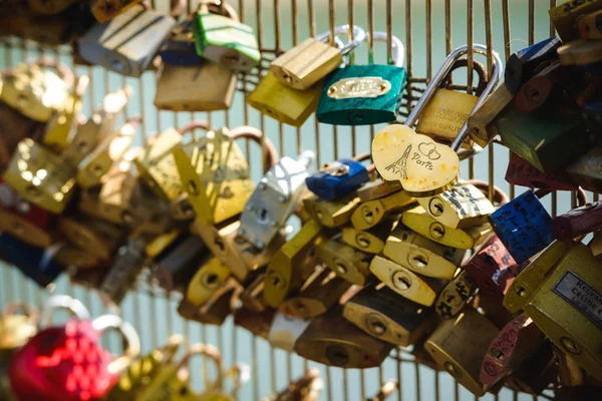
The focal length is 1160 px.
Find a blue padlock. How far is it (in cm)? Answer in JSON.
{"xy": [523, 226], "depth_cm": 57.9}
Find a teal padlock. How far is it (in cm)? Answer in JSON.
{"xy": [364, 90], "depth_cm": 62.4}
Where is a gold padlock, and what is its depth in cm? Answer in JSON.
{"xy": [340, 343], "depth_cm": 66.4}
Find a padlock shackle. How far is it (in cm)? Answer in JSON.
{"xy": [440, 78], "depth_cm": 61.1}
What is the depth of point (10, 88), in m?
0.81
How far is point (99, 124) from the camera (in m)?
0.77
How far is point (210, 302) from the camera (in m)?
0.74
